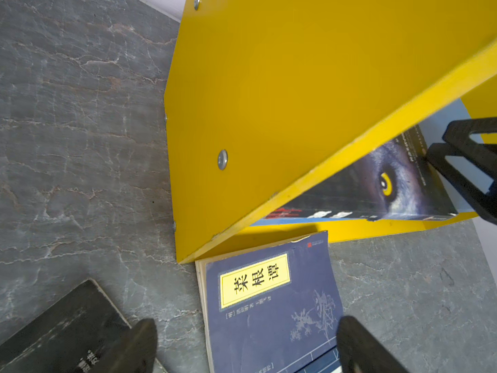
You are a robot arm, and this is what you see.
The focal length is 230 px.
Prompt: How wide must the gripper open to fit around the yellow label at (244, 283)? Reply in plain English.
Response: About 31 millimetres across.

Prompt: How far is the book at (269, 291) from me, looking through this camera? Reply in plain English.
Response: 250 millimetres, roughly.

